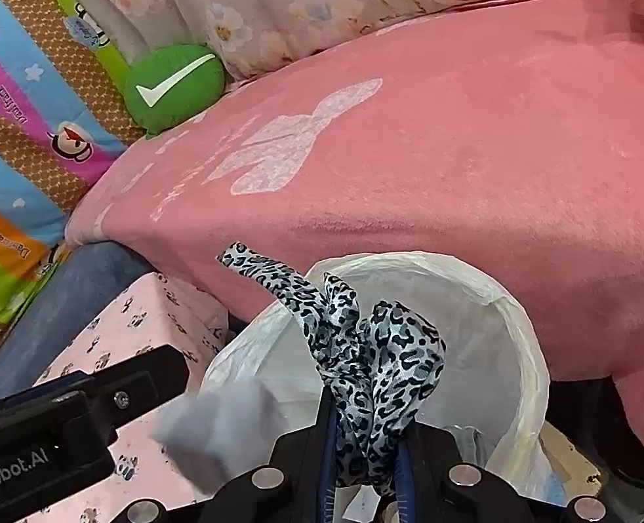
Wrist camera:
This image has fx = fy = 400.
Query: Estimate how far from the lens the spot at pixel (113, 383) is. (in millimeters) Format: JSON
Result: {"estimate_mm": 105}
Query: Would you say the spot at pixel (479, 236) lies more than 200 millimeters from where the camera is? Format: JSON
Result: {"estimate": true}
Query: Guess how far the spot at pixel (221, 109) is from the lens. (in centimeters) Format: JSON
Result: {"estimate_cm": 100.2}
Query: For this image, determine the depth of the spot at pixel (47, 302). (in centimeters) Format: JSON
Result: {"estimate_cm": 89.7}
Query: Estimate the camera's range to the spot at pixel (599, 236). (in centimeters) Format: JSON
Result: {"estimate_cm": 21.8}
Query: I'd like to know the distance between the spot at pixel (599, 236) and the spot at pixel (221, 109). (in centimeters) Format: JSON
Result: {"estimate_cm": 98.0}
